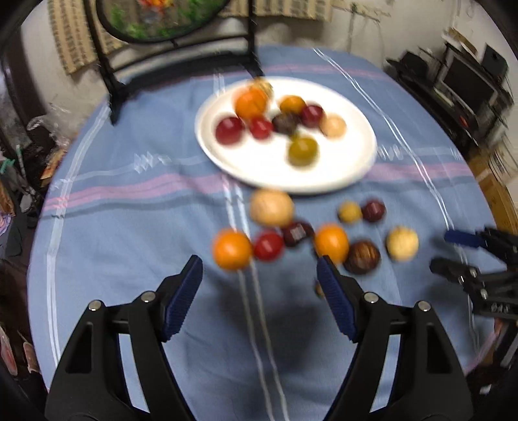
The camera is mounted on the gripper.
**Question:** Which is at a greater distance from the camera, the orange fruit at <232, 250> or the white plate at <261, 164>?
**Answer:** The white plate

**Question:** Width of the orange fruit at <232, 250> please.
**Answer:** 3.6 centimetres

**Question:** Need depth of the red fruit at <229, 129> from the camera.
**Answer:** 23.6 centimetres

